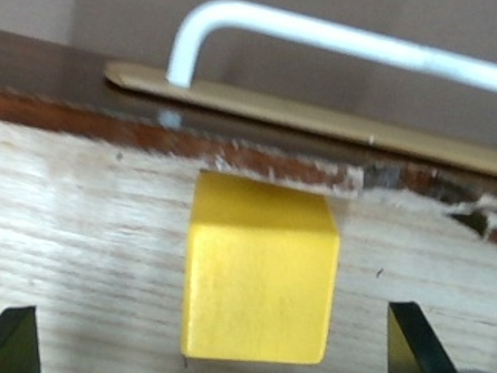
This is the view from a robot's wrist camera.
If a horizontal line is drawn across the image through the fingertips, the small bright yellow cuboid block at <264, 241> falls above it.
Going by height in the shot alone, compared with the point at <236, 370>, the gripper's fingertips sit higher.
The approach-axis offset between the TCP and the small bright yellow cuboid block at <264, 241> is 0.02 metres.
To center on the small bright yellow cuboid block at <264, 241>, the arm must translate right.
